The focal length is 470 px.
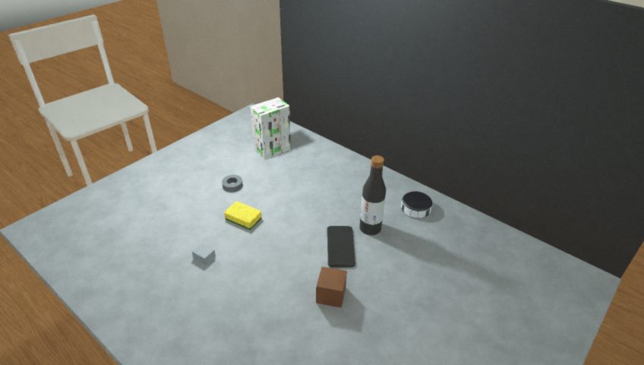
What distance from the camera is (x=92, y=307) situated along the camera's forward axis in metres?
1.08

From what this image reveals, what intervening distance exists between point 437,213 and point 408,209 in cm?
9.1

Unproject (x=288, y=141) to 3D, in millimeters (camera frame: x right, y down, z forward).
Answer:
(-109, -134, 1563)

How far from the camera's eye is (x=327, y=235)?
126.3cm

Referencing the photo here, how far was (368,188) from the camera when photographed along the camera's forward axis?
3.906ft

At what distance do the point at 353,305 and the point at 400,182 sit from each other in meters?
0.49

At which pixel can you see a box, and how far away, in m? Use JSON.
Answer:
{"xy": [271, 128], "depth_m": 1.488}

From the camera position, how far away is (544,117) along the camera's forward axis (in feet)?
4.23

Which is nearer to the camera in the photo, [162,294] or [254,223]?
[162,294]

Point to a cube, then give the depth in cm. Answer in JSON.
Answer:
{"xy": [331, 287], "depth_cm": 106.2}

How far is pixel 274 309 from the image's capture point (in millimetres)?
1085

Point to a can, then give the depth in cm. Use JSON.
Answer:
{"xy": [416, 204], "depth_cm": 132.3}

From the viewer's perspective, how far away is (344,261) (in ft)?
3.91

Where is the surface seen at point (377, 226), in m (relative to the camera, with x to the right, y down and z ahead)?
(0.149, 0.116, 1.260)

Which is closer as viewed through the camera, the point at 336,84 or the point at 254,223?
the point at 254,223

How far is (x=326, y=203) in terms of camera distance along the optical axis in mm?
1376

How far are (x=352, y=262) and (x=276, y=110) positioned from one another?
21.63 inches

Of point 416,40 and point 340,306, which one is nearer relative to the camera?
point 340,306

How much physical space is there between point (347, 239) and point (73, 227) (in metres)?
0.74

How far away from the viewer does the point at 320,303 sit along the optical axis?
1097 millimetres
